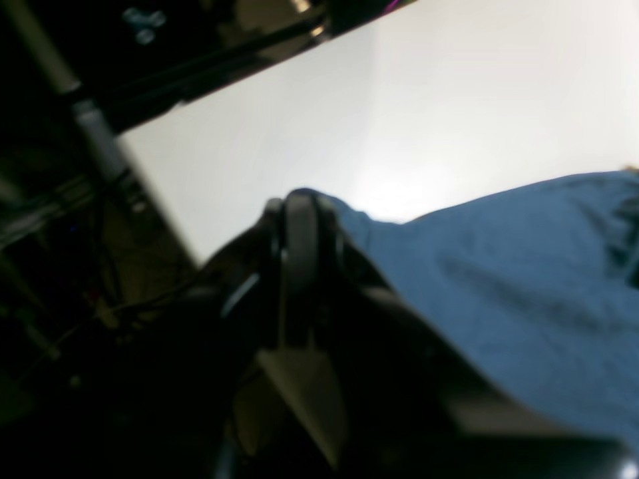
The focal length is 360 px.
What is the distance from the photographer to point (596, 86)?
381 mm

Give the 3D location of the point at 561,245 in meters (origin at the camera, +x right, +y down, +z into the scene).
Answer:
(0.179, 0.004, 0.283)

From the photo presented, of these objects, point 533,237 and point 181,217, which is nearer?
point 181,217

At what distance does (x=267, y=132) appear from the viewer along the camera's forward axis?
218mm

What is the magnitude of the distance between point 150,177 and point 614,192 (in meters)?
0.367

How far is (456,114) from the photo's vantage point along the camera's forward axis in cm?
28.9

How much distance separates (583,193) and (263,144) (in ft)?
0.870

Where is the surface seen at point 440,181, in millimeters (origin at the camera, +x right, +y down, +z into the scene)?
(85, -41, 265)

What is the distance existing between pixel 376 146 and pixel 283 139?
0.218 ft

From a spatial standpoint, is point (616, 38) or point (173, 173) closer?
point (173, 173)

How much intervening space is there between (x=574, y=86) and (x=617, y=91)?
7.1cm

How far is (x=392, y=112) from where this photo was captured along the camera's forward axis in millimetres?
262

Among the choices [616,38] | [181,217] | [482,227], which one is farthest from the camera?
[616,38]

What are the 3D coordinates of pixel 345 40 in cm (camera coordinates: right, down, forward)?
(1.8, -14.1, 25.9)

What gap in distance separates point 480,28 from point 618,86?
0.186 meters

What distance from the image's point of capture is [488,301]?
0.794ft

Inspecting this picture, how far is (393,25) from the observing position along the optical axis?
0.283 m

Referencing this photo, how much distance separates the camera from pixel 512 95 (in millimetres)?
322

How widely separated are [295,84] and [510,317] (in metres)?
0.206

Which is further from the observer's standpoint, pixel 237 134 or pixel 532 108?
pixel 532 108

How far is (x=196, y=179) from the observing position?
0.193 metres

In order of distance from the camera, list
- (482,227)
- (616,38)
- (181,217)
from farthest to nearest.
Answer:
(616,38) > (482,227) > (181,217)

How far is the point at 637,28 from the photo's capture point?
0.451 metres
